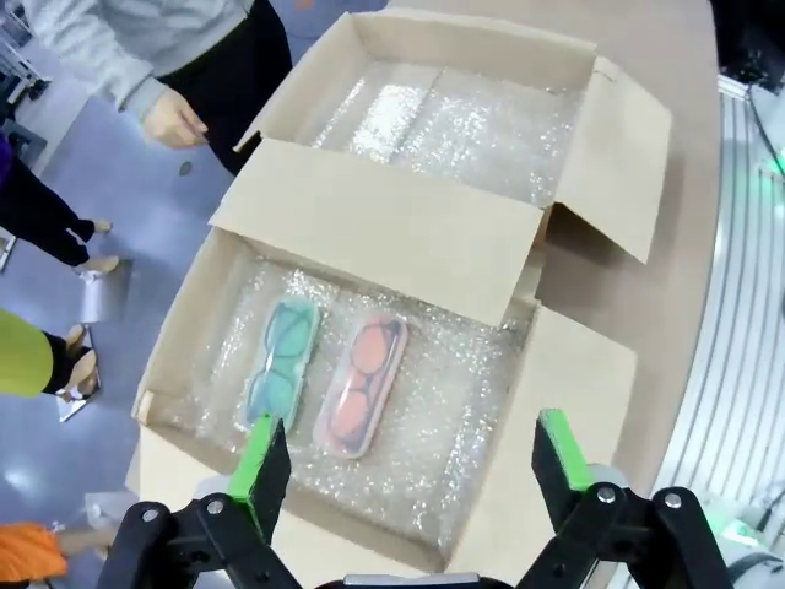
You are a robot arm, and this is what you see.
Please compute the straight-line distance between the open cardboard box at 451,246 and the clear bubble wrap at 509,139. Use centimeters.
21.1 centimeters

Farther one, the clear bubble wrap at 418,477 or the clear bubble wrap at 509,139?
The clear bubble wrap at 509,139

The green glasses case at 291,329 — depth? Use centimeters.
52.0 centimeters

